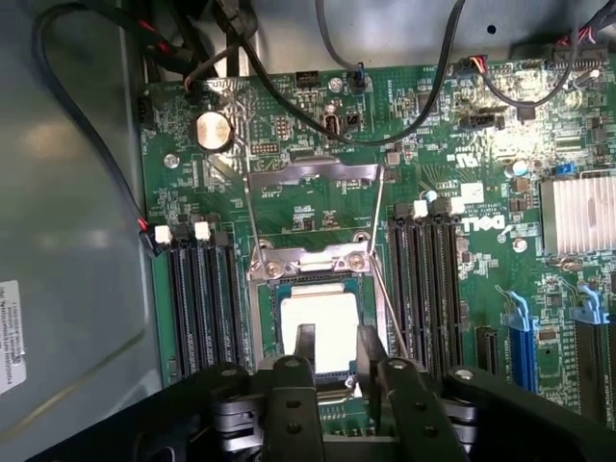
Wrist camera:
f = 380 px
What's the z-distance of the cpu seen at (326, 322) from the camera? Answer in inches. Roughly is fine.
8 in
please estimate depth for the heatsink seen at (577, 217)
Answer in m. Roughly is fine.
0.21 m
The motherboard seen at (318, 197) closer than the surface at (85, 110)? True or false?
False
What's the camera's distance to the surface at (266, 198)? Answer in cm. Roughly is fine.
21 cm
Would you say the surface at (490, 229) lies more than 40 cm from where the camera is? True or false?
False
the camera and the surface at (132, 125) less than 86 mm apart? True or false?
False
